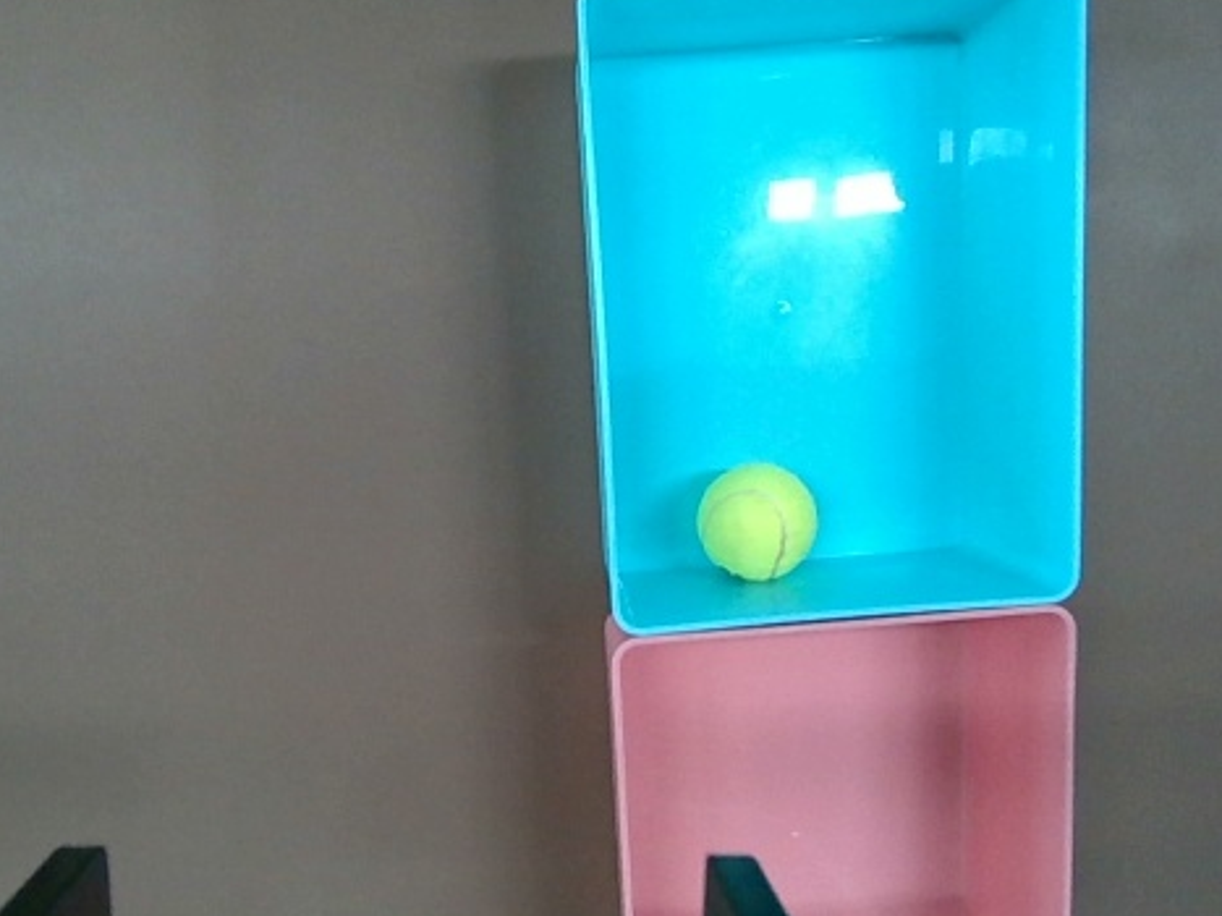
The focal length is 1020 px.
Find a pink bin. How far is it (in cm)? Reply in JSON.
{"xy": [885, 760], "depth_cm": 63.5}
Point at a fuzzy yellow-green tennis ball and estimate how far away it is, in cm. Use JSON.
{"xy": [757, 519], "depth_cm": 55.1}
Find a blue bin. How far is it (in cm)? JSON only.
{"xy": [833, 145], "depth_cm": 58.2}
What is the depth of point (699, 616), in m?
0.527
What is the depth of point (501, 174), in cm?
58.0
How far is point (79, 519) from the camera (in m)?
0.605
